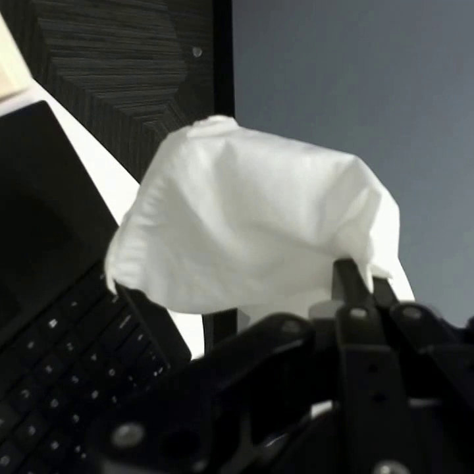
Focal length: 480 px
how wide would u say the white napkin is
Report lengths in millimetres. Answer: 67
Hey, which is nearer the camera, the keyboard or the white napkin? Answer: white napkin
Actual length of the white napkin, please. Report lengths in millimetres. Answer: 97
